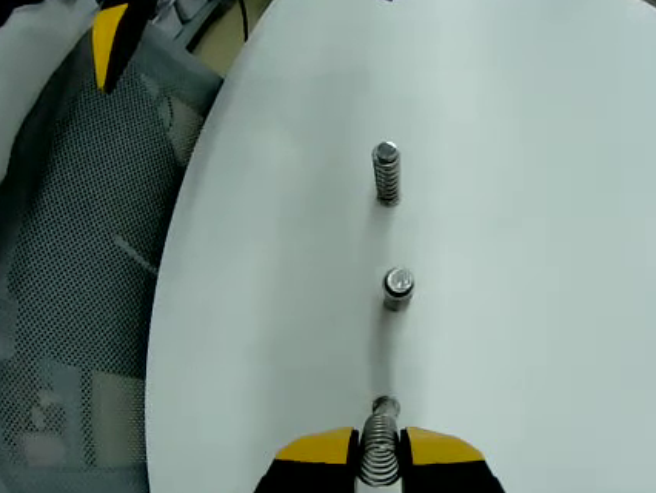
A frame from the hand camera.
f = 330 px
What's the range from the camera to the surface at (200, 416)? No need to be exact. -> Somewhere near 21 centimeters.
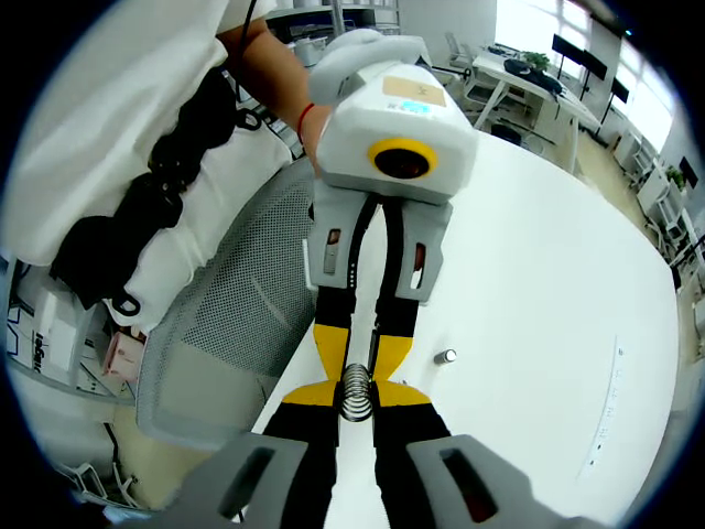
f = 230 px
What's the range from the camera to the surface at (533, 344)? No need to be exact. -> Somewhere near 27 centimeters.
